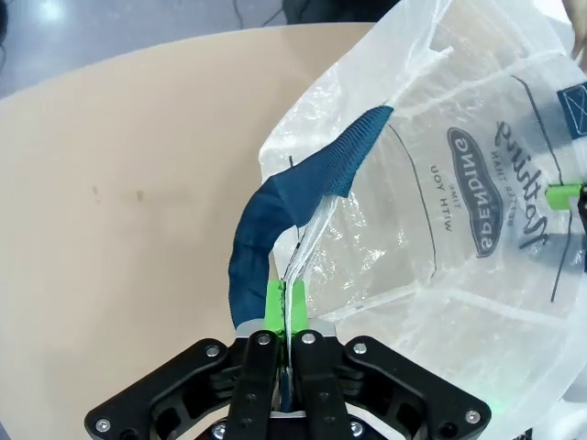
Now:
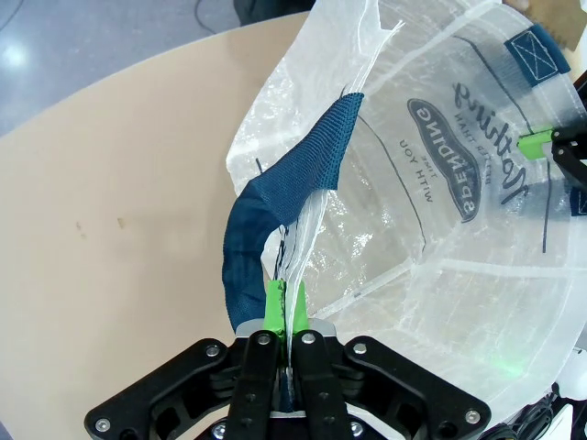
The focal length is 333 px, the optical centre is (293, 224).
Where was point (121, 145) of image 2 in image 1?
[153, 118]
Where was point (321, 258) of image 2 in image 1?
[331, 265]
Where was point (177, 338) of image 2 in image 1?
[174, 320]
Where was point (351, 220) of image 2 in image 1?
[368, 233]
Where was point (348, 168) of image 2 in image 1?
[375, 182]
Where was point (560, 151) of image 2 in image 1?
[585, 207]
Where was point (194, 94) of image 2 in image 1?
[235, 82]
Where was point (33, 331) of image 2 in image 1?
[28, 287]
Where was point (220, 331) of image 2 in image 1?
[219, 320]
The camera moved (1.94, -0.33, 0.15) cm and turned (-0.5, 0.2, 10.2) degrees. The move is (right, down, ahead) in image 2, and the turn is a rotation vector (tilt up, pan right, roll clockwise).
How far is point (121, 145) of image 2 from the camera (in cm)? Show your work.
In image 1: (153, 118)
Lens distortion: too large to triangulate
Depth ≈ 36.7 cm
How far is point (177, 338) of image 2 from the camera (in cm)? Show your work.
In image 1: (174, 320)
Lens distortion: too large to triangulate
Depth ≈ 37.7 cm
